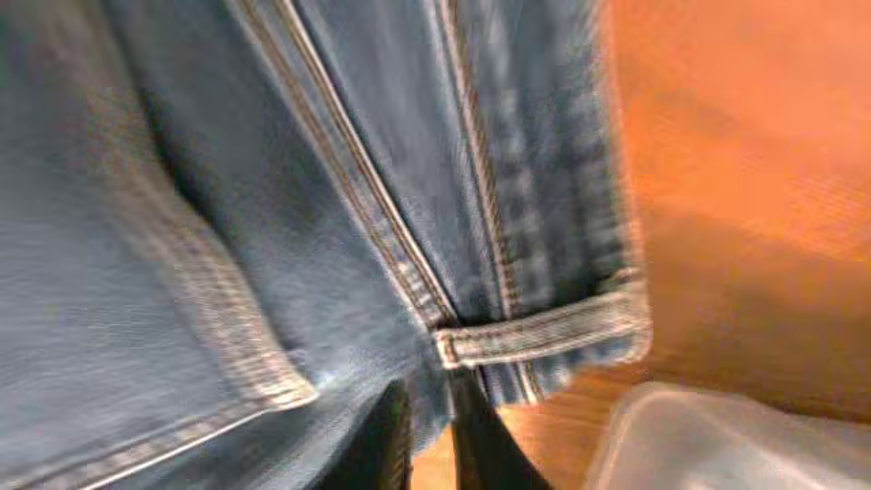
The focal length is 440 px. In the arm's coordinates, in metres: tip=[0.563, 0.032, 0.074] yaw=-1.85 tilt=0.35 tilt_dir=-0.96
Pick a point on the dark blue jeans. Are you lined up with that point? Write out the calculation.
Dark blue jeans: at (272, 203)
Where the gripper would land: (389, 297)
Gap right in the image ≈ -0.042 m
Gap up in the image ≈ 0.036 m
Image right, in the arm's axes = (cos(yaw), sin(yaw)) = (cos(-1.85), sin(-1.85)) = (-0.276, -0.961)
Image up, in the arm's axes = (-sin(yaw), cos(yaw)) = (0.961, -0.276)
Move = gap right × image right + gap up × image up = -0.042 × (-0.276, -0.961) + 0.036 × (0.961, -0.276) = (0.046, 0.030) m
Target = tip + move = (0.563, 0.032) + (0.046, 0.030) = (0.609, 0.062) m
Length of the move = √(0.046² + 0.030²) = 0.055 m
Lined up (within 0.02 m)? 0.055 ≥ 0.02, so no
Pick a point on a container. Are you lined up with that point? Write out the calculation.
Container: at (721, 434)
Where the gripper would land: (389, 297)
Gap right in the image ≈ 0.165 m
Gap up in the image ≈ -0.081 m
Image right, in the arm's axes = (cos(yaw), sin(yaw)) = (cos(-1.85), sin(-1.85)) = (-0.276, -0.961)
Image up, in the arm's axes = (-sin(yaw), cos(yaw)) = (0.961, -0.276)
Move = gap right × image right + gap up × image up = 0.165 × (-0.276, -0.961) + (-0.081) × (0.961, -0.276) = (-0.123, -0.136) m
Target = tip + move = (0.563, 0.032) + (-0.123, -0.136) = (0.440, -0.104) m
Length of the move = √((-0.123)² + (-0.136)²) = 0.183 m
Lined up (within 0.02 m)? 0.183 ≥ 0.02, so no
